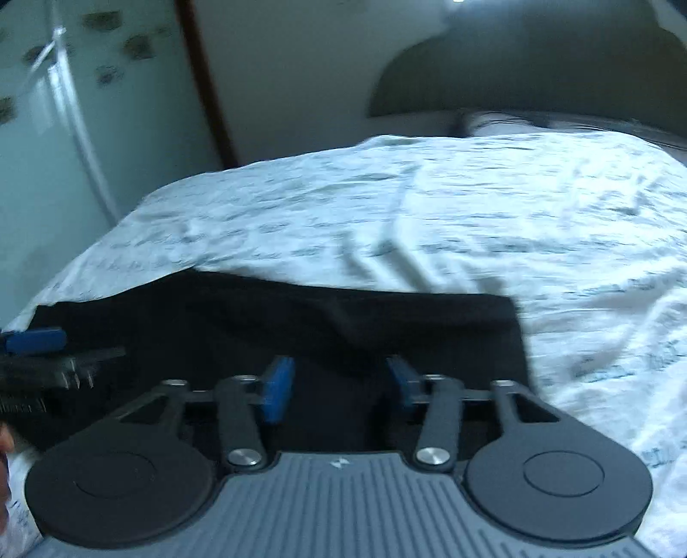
1. Depth to the surface at (451, 51), please.
98.9 cm.
2. Compare the surface at (211, 398) with the surface at (131, 131): which one is closer to the camera?
The surface at (211, 398).
3. State how much farther from the camera the surface at (514, 141) is than the surface at (129, 286).
16.6 cm.
4. Tell me the distance from the camera to the surface at (491, 360).
15.6 cm.
